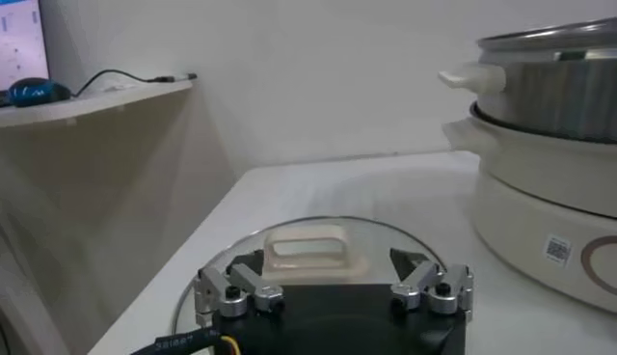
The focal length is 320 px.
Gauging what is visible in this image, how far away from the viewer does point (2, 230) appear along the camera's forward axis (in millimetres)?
866

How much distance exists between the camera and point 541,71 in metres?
0.24

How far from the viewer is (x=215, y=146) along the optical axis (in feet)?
2.37

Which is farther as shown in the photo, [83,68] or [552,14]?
[83,68]

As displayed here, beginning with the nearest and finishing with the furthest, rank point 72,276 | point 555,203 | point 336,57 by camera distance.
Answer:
point 555,203 → point 336,57 → point 72,276

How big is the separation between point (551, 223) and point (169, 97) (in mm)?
708

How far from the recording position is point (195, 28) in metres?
0.64

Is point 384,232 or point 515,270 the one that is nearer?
point 515,270

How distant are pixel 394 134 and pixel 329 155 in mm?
147

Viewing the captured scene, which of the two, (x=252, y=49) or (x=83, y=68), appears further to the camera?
(x=83, y=68)

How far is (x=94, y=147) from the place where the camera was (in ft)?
2.48

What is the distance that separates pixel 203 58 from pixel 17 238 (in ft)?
2.51

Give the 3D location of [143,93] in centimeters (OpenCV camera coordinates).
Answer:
(-28.9, -15.0, 54.0)

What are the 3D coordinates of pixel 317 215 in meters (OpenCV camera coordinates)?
(0.009, 0.053, 0.477)

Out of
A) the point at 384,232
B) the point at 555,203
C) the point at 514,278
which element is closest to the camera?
the point at 555,203

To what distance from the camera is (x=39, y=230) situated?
0.86 metres

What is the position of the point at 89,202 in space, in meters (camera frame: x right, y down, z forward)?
(-0.576, 0.056, 0.812)

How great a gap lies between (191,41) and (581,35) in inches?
25.44

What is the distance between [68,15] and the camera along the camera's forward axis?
666mm

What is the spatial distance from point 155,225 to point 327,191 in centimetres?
51.2

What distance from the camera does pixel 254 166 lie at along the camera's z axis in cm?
72.9

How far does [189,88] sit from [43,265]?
715mm

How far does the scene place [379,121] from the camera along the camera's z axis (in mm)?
663
